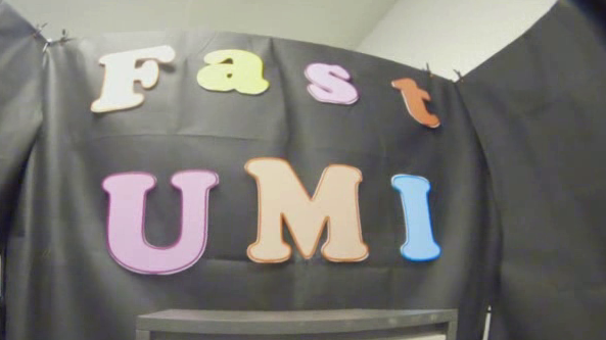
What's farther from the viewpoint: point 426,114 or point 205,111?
point 426,114
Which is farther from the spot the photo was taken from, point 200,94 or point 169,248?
point 200,94
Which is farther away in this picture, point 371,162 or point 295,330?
point 371,162
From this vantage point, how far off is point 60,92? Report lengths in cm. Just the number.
62.8
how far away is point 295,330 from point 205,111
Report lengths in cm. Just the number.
55.5
